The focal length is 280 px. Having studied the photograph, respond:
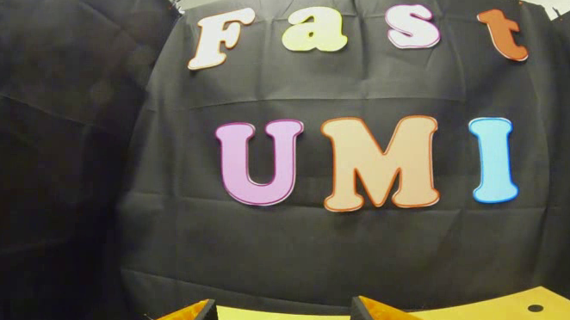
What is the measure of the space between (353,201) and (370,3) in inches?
30.06

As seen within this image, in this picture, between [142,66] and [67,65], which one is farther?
[142,66]

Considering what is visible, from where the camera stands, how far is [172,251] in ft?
2.777

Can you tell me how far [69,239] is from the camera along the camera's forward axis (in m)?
0.570

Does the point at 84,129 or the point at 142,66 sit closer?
the point at 84,129

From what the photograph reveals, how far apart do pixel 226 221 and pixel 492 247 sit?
82.6 centimetres

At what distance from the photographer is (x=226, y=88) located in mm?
888

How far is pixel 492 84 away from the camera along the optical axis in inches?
24.52

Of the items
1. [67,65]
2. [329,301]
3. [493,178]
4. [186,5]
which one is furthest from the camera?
[186,5]

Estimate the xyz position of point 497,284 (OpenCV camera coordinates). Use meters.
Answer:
(0.643, 0.416, 0.547)

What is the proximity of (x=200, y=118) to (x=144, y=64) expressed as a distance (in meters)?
0.346

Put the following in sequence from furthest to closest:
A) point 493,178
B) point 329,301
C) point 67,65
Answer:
1. point 329,301
2. point 493,178
3. point 67,65

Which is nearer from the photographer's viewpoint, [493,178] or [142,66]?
[493,178]

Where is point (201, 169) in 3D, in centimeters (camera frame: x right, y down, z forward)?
(-27.5, 3.6, 87.2)

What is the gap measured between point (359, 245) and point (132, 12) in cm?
114.1

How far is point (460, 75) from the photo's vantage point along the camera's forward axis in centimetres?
65.3

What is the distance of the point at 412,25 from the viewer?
71.2cm

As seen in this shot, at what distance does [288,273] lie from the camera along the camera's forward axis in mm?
748

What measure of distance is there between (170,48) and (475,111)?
1134mm

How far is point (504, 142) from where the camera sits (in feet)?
1.976

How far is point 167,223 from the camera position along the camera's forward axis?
0.875m

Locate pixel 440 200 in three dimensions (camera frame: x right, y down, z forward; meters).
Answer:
(0.426, 0.123, 0.652)

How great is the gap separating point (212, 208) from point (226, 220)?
6.8cm
